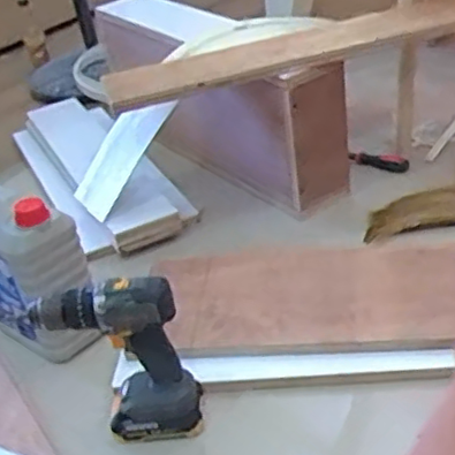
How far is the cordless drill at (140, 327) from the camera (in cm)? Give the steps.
Endpoints: (110, 278), (160, 440)
Physical span: about 20.4 cm
Span in pixels = sqrt((160 - 110)^2 + (440 - 278)^2) = 170 px
Focal length: about 710 px
Depth = focal length * physical span / span in pixels = 710 * 20.4 / 170 = 85.2 cm
